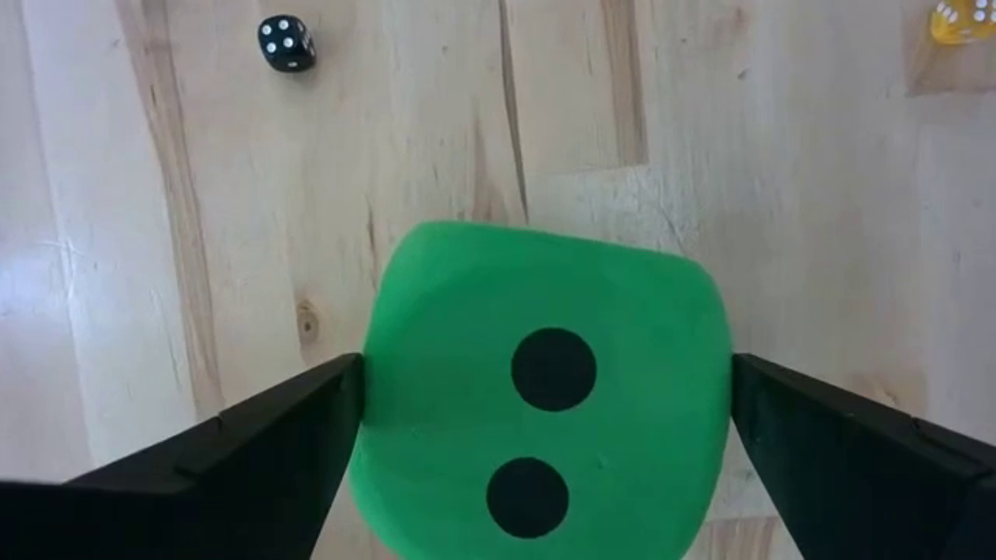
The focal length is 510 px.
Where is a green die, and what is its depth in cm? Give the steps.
Pixel: (540, 441)
Opposite edges: (365, 383), (727, 422)
Size in pixels = √((727 - 365)² + (422 - 383)²) = 364 px
True size ≈ 7.4 cm
Distance from the camera = focal length · true size / size in pixels = 510 · 7.4 / 364 = 10.4 cm
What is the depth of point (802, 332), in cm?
17.4
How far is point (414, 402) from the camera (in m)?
0.102
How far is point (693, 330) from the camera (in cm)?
10.1
